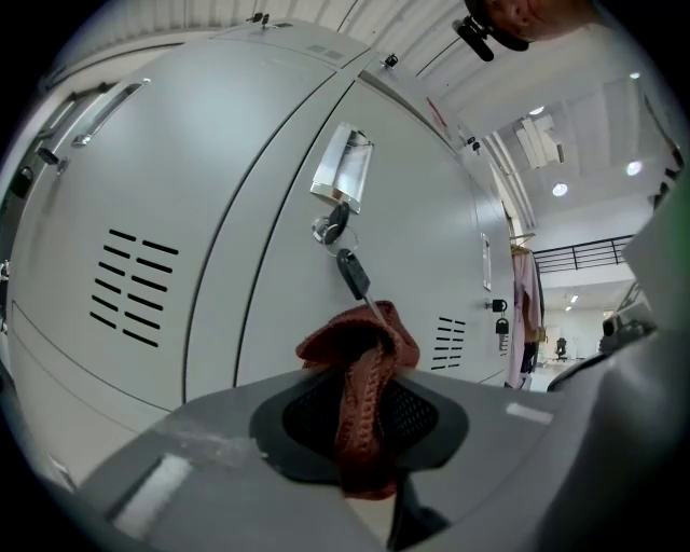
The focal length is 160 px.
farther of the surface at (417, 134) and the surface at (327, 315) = The surface at (417, 134)
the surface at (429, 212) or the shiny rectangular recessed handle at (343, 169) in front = The shiny rectangular recessed handle at (343, 169)
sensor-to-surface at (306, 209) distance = 10.8 cm
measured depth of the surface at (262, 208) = 9.4 cm
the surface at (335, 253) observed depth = 11.5 cm
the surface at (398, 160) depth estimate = 16.2 cm
